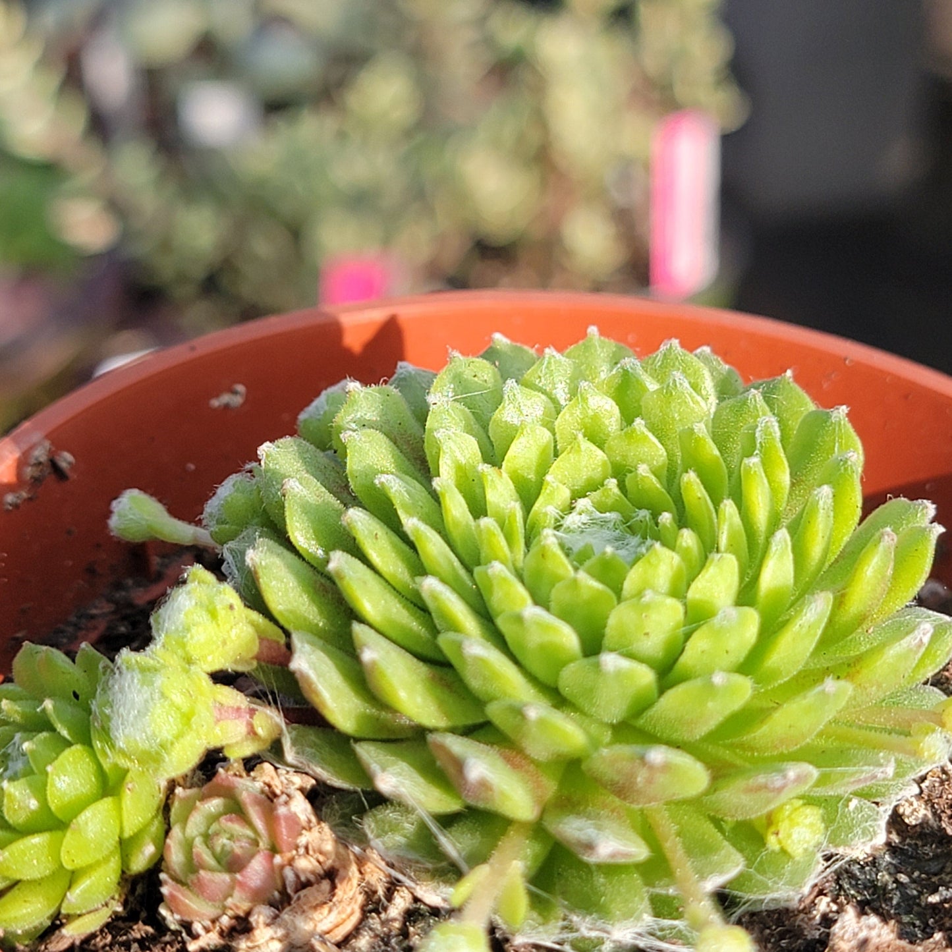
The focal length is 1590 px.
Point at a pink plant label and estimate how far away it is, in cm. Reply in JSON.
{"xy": [684, 205], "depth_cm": 37.6}
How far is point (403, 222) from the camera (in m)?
0.45
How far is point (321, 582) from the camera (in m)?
0.20
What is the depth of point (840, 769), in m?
0.19
